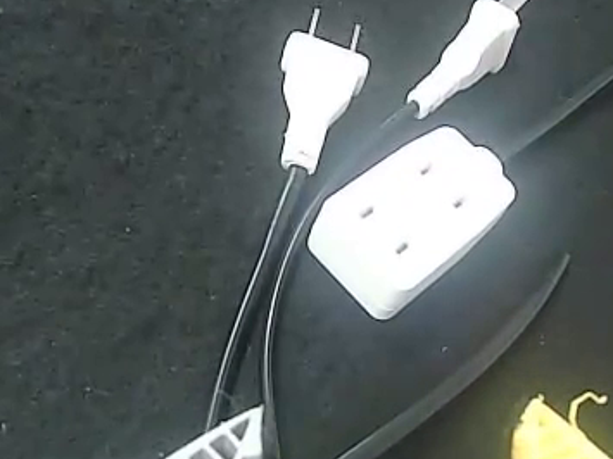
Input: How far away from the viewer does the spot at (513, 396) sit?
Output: around 19 cm
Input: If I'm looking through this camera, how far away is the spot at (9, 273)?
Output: around 18 cm
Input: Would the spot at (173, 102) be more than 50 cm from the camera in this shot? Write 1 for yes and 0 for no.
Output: 0
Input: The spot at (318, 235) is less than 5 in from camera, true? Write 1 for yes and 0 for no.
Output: 0
